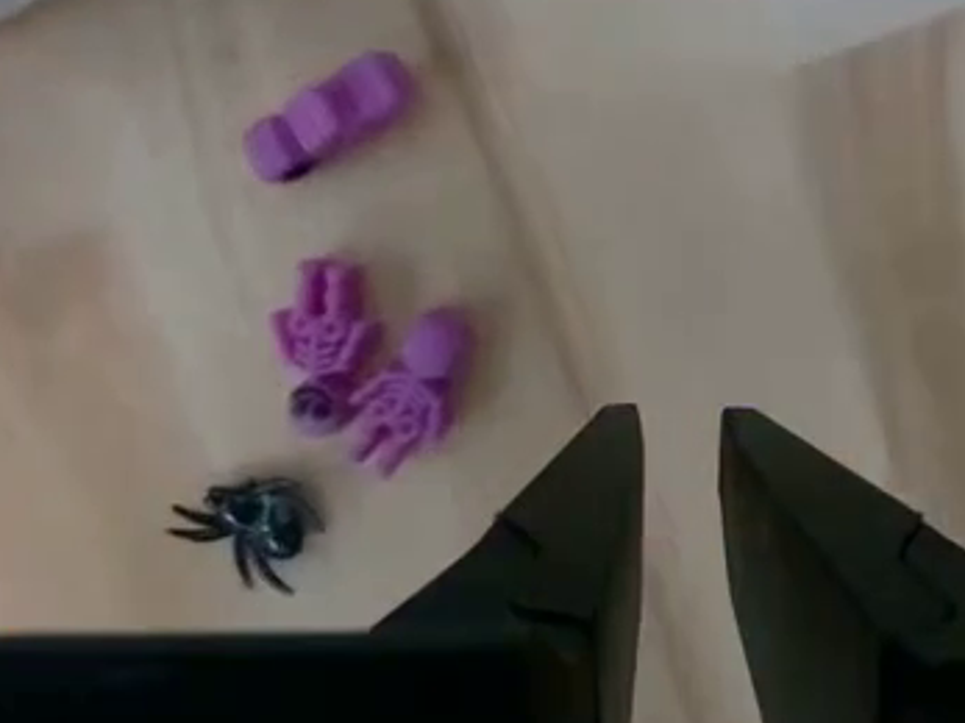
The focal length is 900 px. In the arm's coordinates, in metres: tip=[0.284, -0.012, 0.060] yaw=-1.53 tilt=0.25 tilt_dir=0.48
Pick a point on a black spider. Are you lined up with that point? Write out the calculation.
Black spider: pixel (262, 515)
Going straight down, the gripper lands at: (691, 345)
Gap right in the image ≈ -0.089 m
Gap up in the image ≈ -0.037 m
Image right, in the arm's axes = (cos(yaw), sin(yaw)) = (cos(-1.53), sin(-1.53)) = (0.041, -0.999)
Image up, in the arm's axes = (-sin(yaw), cos(yaw)) = (0.999, 0.041)
Move = gap right · image right + gap up · image up = -0.089 · (0.041, -0.999) + (-0.037) · (0.999, 0.041) = (-0.041, 0.087) m
New position = tip + move = (0.284, -0.012) + (-0.041, 0.087) = (0.243, 0.075) m
Length of the move = √((-0.041)² + 0.087²) = 0.096 m
Lined up (within 0.02 m)? 0.096 ≥ 0.02, so no
